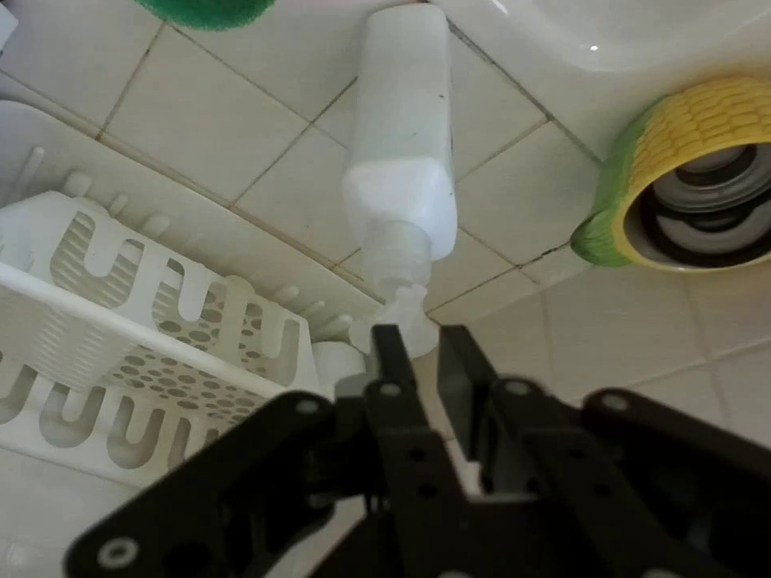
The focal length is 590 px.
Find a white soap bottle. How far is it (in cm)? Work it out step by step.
Location: (397, 181)
Endpoints: (343, 183), (452, 179)
Apparent size = √((452 - 343)² + (183 - 179)²) = 109 px
Actual size ≈ 4.8 cm
Distance from the camera = focal length · actual size / apparent size = 590 · 4.8 / 109 = 26.0 cm
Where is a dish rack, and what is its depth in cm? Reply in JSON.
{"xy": [54, 339], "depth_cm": 59.6}
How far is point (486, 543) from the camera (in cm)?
7.9
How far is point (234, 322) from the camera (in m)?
0.498
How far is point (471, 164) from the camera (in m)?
0.413
